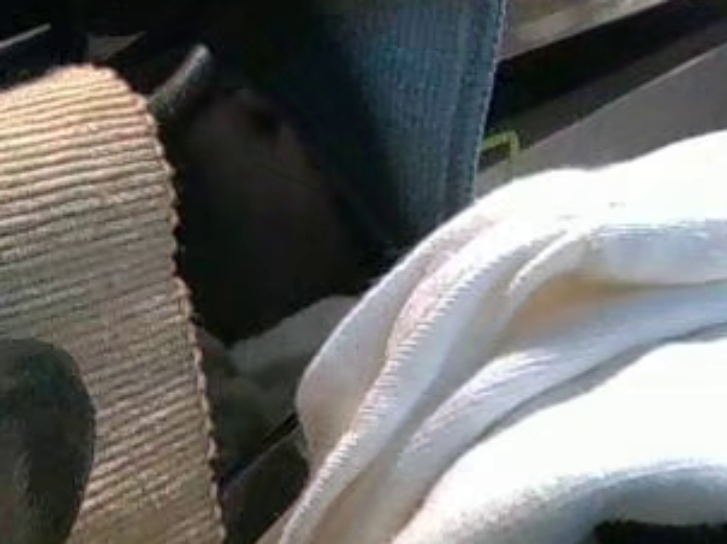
Seen from the camera, the point at [680, 251] lies at a depth of 3.1 in.
In the depth comparison of the point at [677, 80] and the point at [109, 318], the closer one is the point at [109, 318].
The distance from the camera to the point at [111, 434] comes out to 4.4 in.
When the point at [121, 104] and the point at [217, 352] are compared by distance to the camera, the closer is the point at [121, 104].
